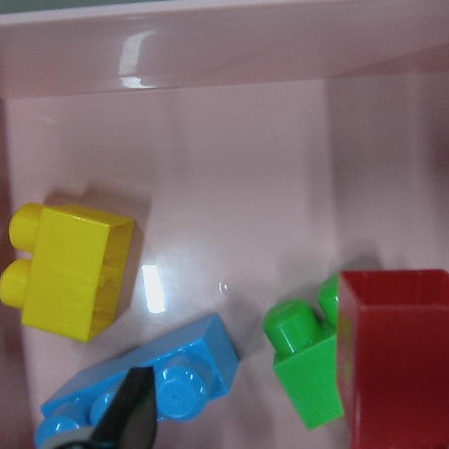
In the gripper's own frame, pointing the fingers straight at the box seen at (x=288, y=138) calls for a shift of 0.2 cm to the right and 8.2 cm up.
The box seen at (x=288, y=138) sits 13.5 cm from the gripper's fingertips.
